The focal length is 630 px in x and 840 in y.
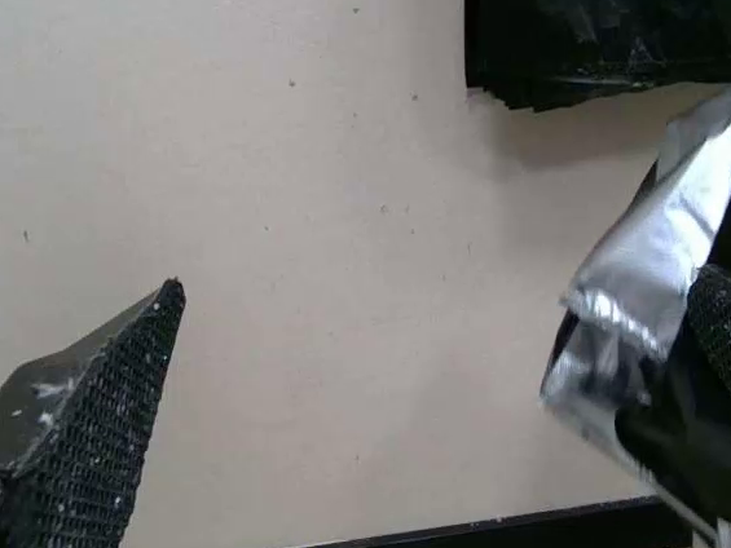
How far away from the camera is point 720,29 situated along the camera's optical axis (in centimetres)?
46.0

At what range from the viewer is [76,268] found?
0.60 meters

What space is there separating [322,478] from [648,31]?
0.44 m

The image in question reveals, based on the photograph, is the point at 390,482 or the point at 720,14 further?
the point at 390,482

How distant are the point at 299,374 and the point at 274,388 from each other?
2.7 centimetres

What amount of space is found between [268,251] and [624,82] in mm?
327

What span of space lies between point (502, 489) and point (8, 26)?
0.57m

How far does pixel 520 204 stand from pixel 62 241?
42.4cm

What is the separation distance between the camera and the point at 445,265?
596 mm

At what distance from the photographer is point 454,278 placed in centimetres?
60.0

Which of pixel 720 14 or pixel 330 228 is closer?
pixel 720 14

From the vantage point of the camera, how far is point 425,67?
0.55m

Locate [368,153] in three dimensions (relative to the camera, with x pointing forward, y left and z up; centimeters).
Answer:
(56.6, -0.3, 8.2)

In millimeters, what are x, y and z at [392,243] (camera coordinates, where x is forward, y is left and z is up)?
(590, -26, 22)

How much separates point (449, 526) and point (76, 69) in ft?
1.62

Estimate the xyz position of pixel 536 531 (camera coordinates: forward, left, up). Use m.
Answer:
(0.668, -0.181, -0.204)

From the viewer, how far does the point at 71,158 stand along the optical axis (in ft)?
1.86

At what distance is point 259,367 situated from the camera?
625 millimetres

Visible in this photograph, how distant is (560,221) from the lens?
22.97 inches

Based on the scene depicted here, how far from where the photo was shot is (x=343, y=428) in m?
0.64

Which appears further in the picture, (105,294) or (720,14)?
(105,294)
